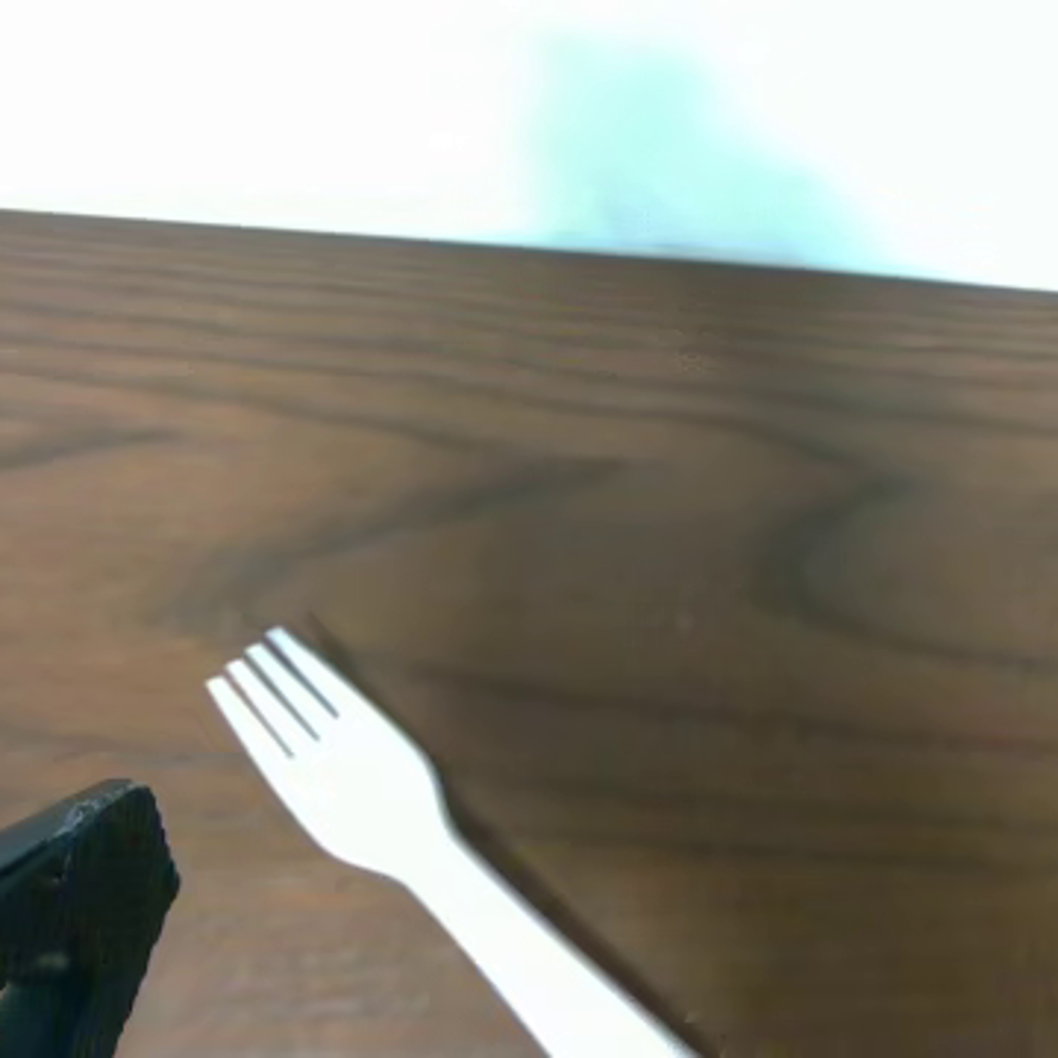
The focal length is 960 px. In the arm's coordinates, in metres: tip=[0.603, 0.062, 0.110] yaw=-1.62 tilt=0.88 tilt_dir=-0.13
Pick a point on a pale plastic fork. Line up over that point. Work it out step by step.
Pale plastic fork: at (345, 768)
Spot straight below the gripper: (558, 928)
Offset right in the image ≈ -0.047 m
Offset up in the image ≈ 0.031 m
Image right, in the arm's axes = (cos(yaw), sin(yaw)) = (cos(-1.62), sin(-1.62)) = (-0.049, -0.999)
Image up, in the arm's axes = (-sin(yaw), cos(yaw)) = (0.999, -0.049)
Move = offset right × image right + offset up × image up = -0.047 × (-0.049, -0.999) + 0.031 × (0.999, -0.049) = (0.033, 0.045) m
Goal = tip + move = (0.603, 0.062) + (0.033, 0.045) = (0.636, 0.107) m
Length of the move = √(0.033² + 0.045²) = 0.056 m
Lined up before moving (within 0.02 m)? 0.056 ≥ 0.02, so no
